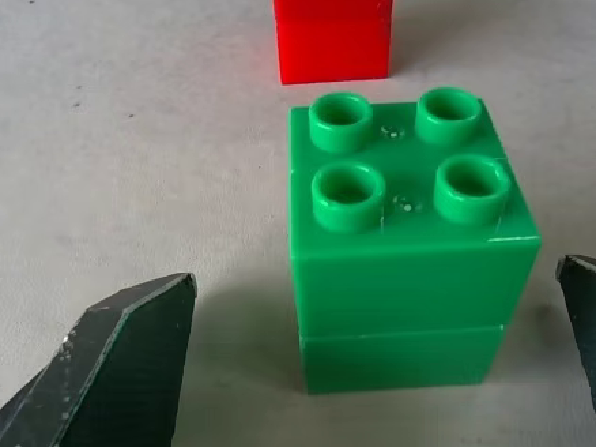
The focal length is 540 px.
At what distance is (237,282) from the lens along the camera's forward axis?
110 millimetres

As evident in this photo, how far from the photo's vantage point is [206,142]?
139 millimetres

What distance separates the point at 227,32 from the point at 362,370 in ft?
0.413

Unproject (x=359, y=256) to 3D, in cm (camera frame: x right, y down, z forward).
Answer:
(0.8, 0.4, 7.0)

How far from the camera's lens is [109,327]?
2.76 inches

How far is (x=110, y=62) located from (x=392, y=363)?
12.9 centimetres

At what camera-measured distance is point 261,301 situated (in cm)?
10.7

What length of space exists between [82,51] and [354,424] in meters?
0.141

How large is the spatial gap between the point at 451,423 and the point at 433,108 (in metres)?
0.053

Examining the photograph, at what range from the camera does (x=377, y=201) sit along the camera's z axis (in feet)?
0.230

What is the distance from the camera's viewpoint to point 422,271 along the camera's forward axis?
2.81 inches

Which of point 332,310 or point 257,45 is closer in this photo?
point 332,310

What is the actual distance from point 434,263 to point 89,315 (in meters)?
0.047

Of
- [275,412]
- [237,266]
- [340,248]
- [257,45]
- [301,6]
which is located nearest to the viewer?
[340,248]

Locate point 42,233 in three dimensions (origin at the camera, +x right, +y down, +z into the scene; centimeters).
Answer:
(-5.6, 0.2, 12.2)

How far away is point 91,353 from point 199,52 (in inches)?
4.80

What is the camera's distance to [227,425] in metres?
0.091

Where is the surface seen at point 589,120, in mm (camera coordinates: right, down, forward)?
(76, -27, 136)

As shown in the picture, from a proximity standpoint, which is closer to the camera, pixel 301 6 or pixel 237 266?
pixel 237 266

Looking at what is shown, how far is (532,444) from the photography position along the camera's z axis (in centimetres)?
8.5

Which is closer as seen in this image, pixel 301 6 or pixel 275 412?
pixel 275 412

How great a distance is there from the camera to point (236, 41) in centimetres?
17.0

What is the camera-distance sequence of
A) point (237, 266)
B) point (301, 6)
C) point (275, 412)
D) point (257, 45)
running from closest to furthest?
point (275, 412) < point (237, 266) < point (301, 6) < point (257, 45)
